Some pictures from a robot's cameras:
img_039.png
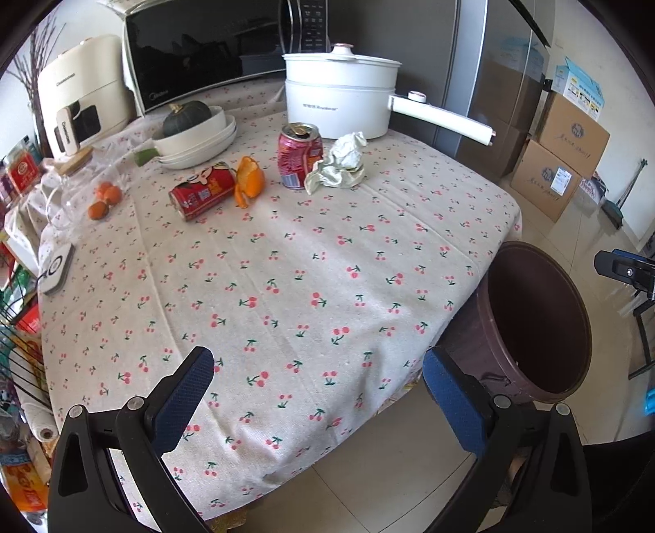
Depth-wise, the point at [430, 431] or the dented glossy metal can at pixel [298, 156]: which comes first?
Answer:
the dented glossy metal can at pixel [298, 156]
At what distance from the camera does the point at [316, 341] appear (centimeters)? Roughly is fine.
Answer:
20 cm
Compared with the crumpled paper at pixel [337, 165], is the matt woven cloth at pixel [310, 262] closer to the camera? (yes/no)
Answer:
yes
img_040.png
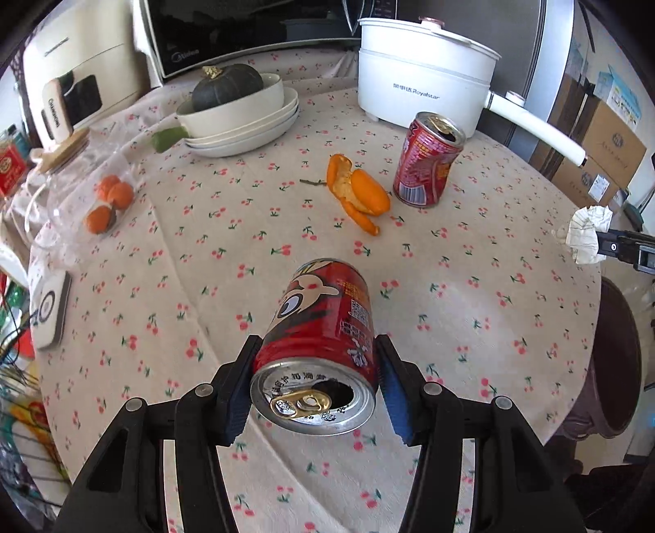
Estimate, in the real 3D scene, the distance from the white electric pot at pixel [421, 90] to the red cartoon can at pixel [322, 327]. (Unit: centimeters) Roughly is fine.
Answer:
34 cm
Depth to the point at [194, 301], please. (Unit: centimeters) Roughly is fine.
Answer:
18 cm
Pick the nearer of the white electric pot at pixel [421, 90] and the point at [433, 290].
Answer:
the point at [433, 290]
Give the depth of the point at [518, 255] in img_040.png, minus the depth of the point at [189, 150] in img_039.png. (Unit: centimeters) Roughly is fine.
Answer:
-16 cm
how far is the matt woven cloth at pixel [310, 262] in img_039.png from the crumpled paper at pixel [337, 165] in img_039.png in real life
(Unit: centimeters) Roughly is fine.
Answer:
14 cm
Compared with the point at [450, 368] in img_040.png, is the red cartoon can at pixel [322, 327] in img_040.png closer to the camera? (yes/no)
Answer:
yes
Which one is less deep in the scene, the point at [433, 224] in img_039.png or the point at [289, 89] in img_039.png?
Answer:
the point at [433, 224] in img_039.png
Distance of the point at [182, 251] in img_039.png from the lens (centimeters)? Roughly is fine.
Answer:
27 cm
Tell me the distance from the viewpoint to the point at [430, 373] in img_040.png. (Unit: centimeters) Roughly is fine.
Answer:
15 cm
